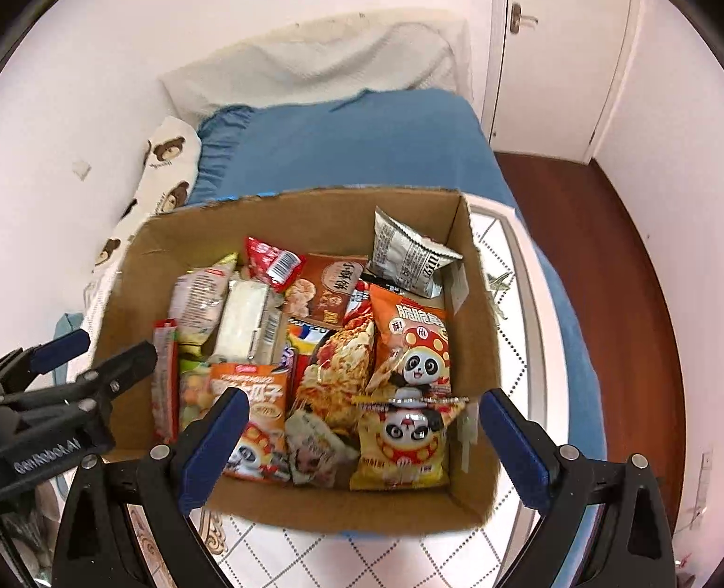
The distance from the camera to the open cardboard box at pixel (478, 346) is 191 mm.
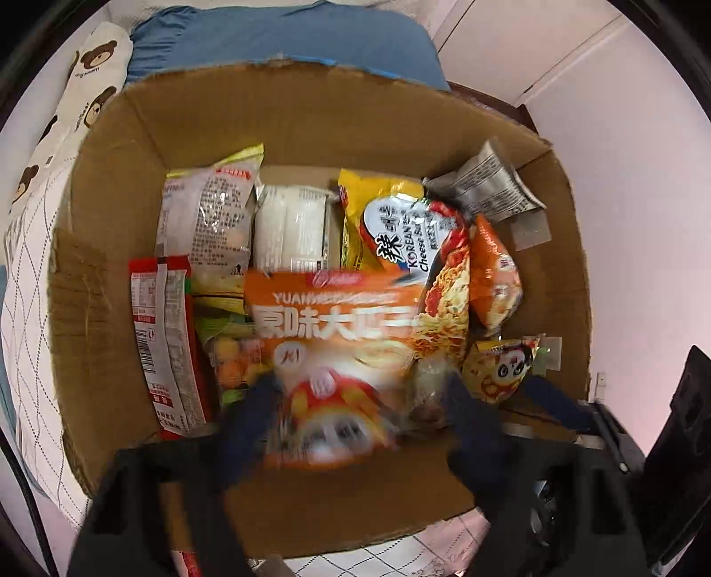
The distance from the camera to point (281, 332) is 158 mm.
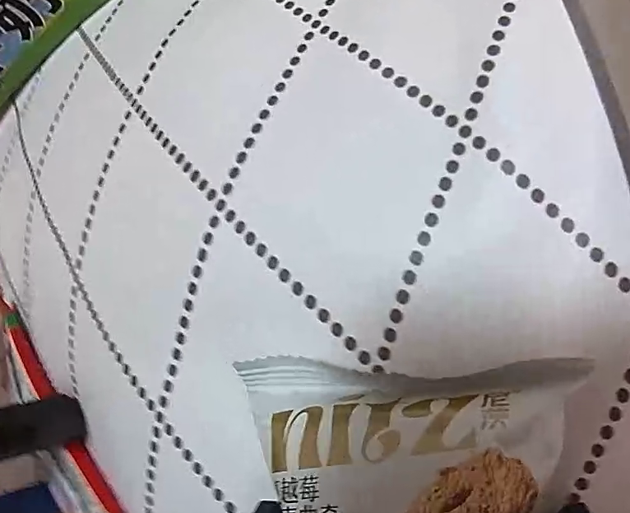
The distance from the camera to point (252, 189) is 141 mm.
